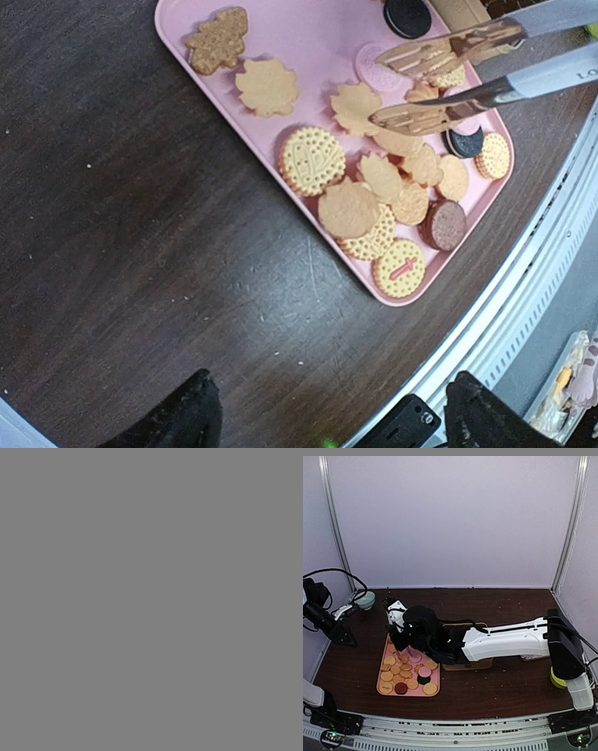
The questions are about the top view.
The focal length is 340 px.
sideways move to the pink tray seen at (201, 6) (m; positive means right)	-0.094
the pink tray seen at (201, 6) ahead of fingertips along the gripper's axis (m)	0.177
